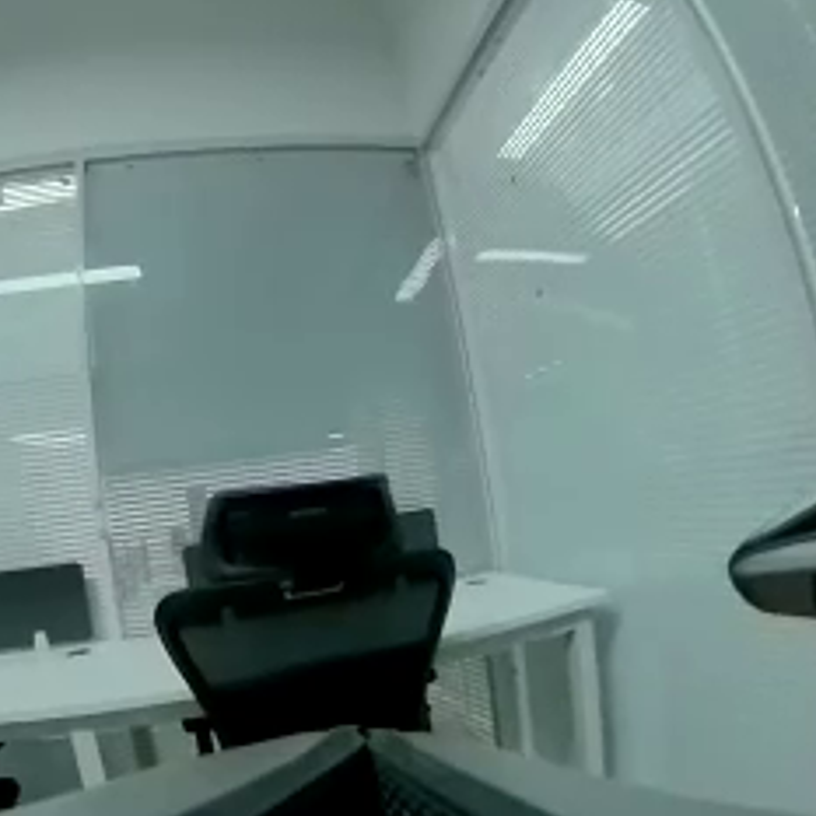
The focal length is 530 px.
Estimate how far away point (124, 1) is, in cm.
168.5
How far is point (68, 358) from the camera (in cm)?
155.7
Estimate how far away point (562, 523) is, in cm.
144.1
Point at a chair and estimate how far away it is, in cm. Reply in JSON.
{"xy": [302, 600], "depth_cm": 86.2}
